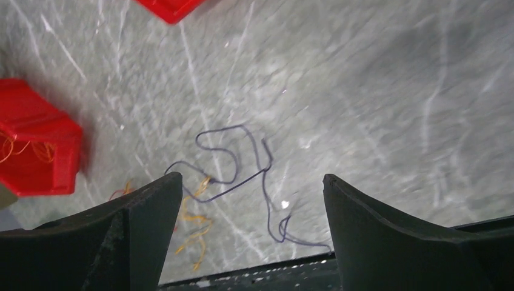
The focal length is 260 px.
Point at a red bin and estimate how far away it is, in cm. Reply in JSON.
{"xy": [40, 133], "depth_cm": 34.4}
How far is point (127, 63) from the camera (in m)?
0.315
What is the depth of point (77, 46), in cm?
33.8
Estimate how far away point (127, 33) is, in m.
0.299
